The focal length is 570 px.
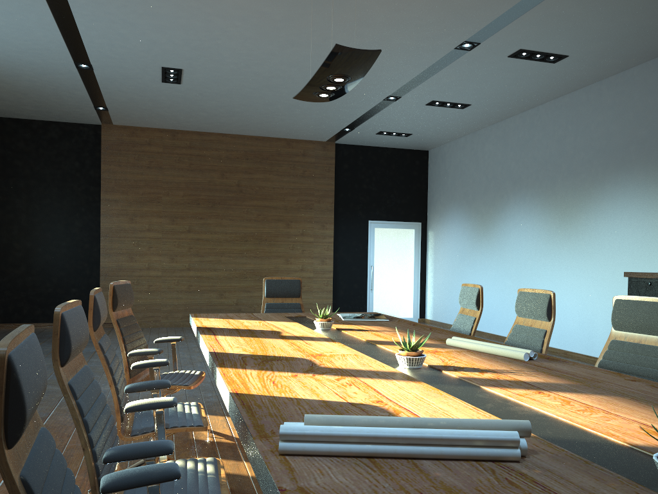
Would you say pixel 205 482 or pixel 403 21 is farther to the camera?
pixel 403 21

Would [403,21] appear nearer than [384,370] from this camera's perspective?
No

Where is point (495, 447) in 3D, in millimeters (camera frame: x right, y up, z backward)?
(415, -434, -1422)

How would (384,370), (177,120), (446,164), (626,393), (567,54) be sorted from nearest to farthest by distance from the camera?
(626,393) < (384,370) < (567,54) < (177,120) < (446,164)

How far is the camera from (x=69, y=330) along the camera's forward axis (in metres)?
1.92

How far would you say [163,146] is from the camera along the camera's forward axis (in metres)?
10.6

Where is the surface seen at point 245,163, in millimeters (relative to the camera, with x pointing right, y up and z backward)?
(-1616, 2139, -11054)

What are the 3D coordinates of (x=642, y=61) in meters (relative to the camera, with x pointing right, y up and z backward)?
(3.70, 2.50, -6.72)

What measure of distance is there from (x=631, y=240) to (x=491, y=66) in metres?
2.72

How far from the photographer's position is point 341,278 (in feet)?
38.6

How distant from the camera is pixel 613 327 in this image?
332 cm

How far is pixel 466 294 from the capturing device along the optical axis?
4752mm

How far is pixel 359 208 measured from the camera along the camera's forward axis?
1184 cm

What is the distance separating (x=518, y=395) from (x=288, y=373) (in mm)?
951

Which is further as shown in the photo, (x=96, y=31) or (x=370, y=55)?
(x=96, y=31)

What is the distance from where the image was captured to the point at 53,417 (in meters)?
4.58

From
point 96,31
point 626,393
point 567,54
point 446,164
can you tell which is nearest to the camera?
point 626,393

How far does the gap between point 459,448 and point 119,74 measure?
753 centimetres

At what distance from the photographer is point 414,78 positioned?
24.6 feet

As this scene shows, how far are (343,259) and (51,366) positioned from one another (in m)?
6.37

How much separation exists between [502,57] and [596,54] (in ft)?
3.46

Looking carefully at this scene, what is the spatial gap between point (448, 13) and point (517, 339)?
3.36 metres

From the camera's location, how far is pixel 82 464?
139 inches
